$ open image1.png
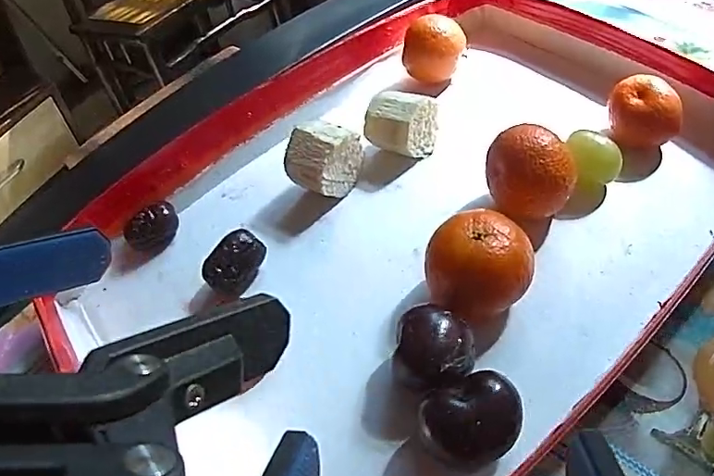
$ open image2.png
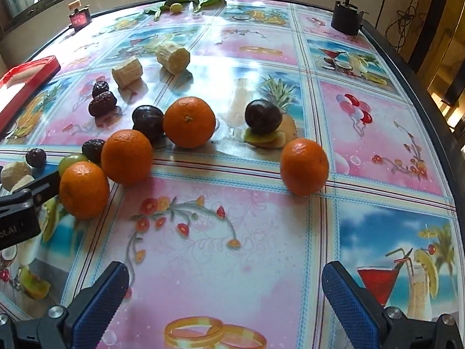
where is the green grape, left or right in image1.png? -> Right
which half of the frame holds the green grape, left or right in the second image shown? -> Left
